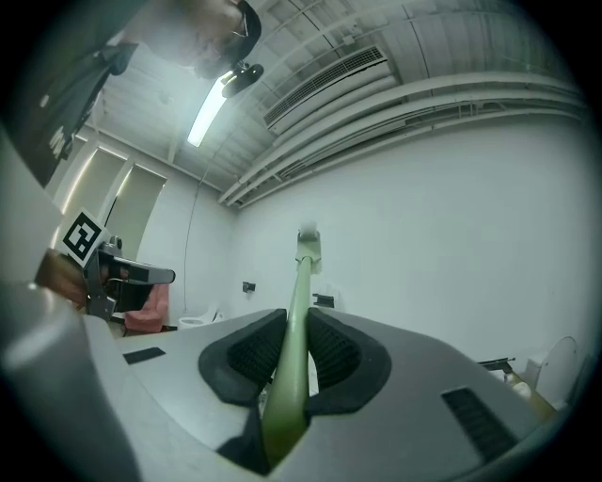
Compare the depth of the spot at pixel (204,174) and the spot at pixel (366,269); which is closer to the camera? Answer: the spot at pixel (366,269)
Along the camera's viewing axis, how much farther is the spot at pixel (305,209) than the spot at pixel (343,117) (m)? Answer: 0.65 m
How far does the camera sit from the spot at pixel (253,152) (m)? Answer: 1.92 m
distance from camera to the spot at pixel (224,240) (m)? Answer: 2.70 m
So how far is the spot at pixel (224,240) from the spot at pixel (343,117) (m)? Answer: 2.78 m
